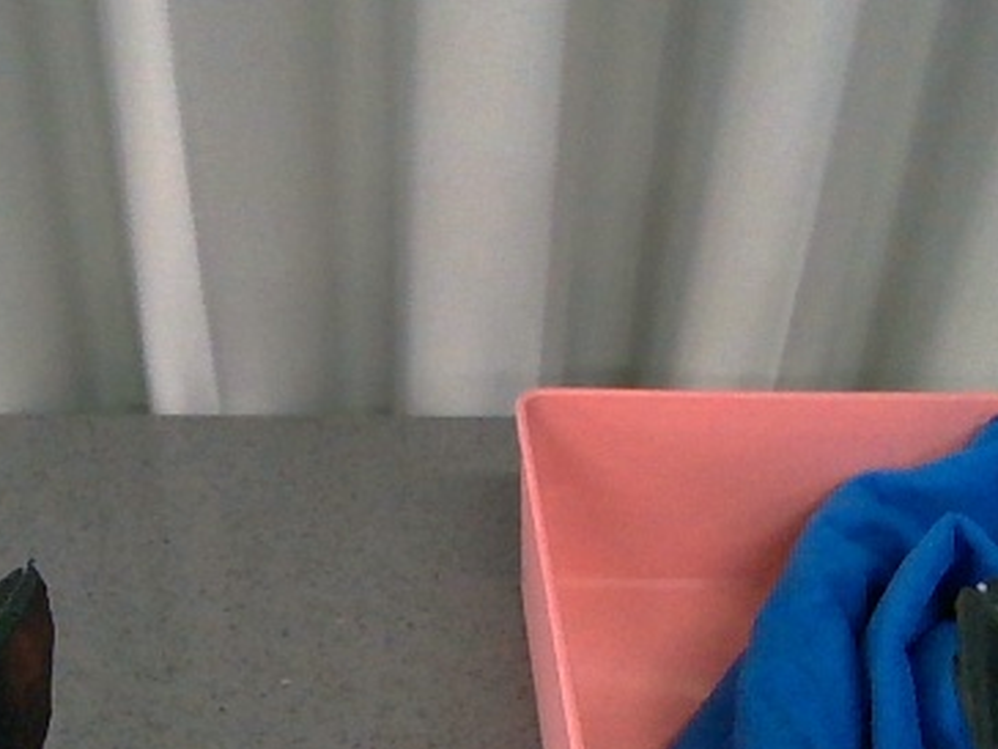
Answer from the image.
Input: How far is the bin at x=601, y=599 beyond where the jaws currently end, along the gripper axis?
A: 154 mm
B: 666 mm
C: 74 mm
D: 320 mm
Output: D
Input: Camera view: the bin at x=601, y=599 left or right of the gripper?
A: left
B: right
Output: B
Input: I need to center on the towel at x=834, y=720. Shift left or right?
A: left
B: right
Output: B
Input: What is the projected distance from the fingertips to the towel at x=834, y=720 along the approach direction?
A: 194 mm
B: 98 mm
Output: A
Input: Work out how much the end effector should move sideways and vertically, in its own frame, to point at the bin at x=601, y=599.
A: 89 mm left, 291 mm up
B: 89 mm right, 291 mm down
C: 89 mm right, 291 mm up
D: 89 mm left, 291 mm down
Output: B
